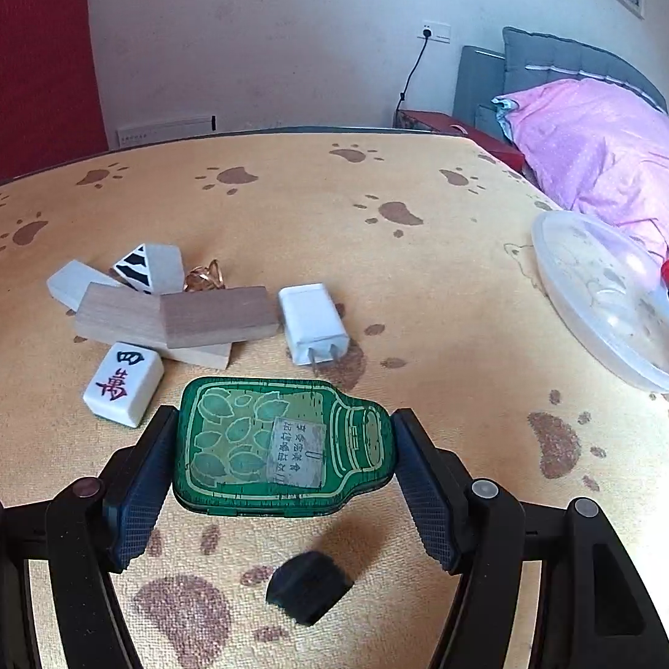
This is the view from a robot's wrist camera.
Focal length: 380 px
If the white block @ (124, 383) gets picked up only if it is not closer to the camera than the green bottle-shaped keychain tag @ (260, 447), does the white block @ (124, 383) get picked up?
yes

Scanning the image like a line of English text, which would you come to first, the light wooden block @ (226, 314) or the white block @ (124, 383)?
the white block

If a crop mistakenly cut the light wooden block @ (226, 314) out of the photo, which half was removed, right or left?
left

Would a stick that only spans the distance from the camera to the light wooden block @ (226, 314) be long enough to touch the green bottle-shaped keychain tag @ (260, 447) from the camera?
yes

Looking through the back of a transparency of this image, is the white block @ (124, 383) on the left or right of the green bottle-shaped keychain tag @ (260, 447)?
right

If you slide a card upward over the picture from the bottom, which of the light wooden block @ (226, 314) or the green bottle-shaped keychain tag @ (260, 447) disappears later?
the light wooden block

